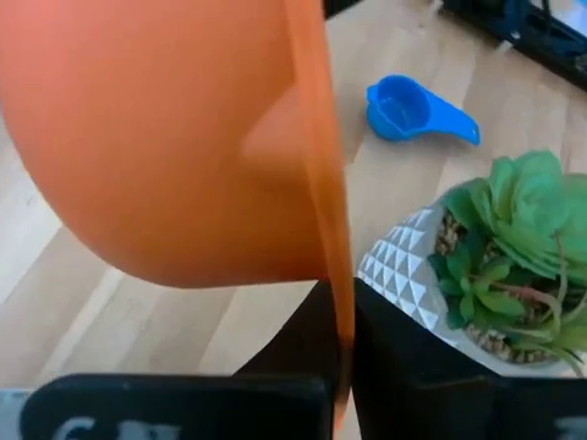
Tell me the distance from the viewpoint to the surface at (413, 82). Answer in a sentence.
The surface at (413, 82) sits 41 centimeters from the camera.
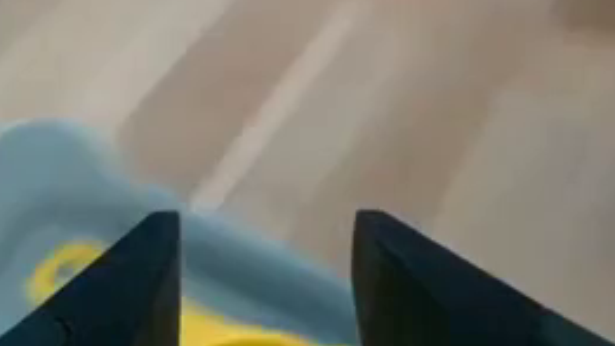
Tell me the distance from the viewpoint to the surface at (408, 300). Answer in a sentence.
The surface at (408, 300) sits 9 centimeters from the camera.
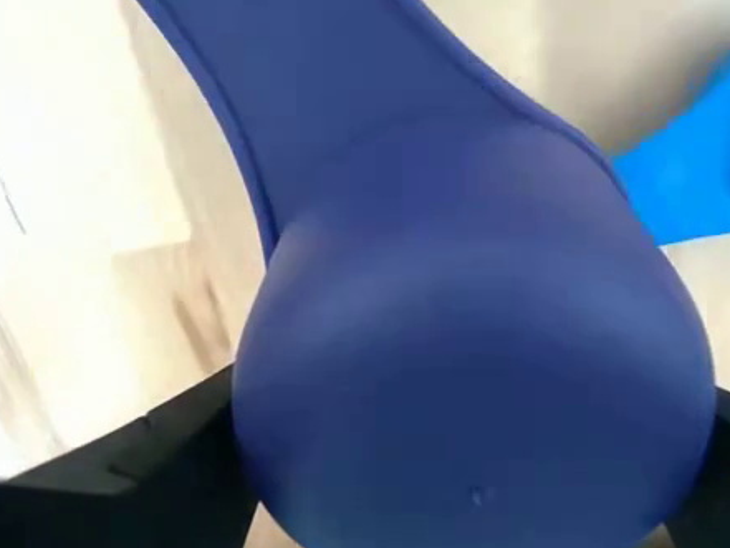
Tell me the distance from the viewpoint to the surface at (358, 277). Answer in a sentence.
The surface at (358, 277) sits 7 centimeters from the camera.
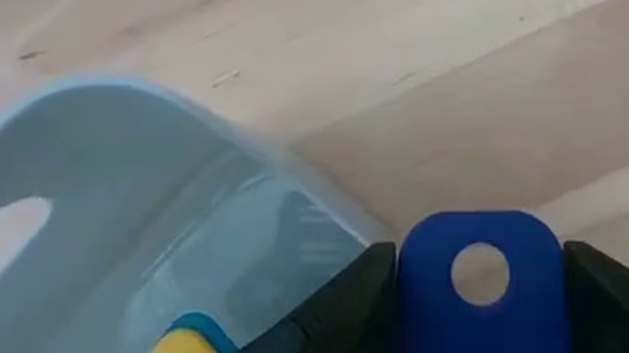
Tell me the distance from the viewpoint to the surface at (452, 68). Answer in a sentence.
The surface at (452, 68) sits 17 centimeters from the camera.
